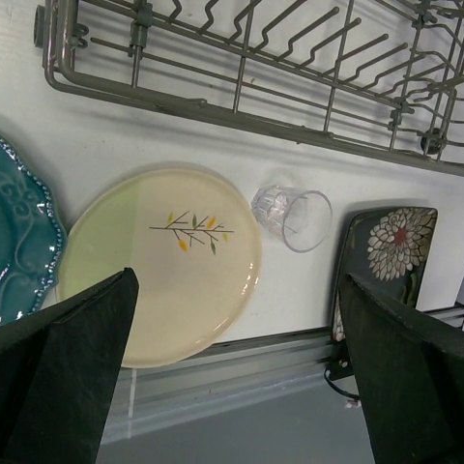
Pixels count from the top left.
Question: Which side, right or left, should the arm veer to deliberately nudge the teal scalloped plate near <5, 237>?
Answer: left

Question: With columns numbered from the right edge, is the column shift that would bring the teal scalloped plate near <5, 237> to the centre positive or negative?
Answer: negative

